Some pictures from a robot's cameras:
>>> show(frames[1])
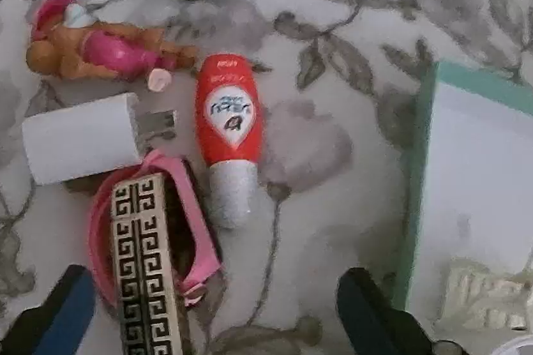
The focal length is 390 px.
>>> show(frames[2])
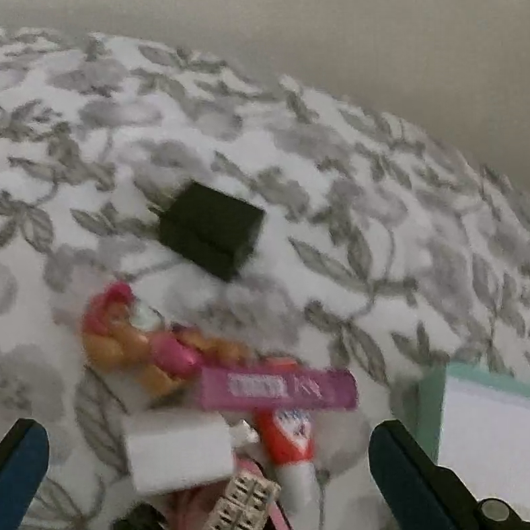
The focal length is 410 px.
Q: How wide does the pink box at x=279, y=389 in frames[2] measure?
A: 1.9 cm or so.
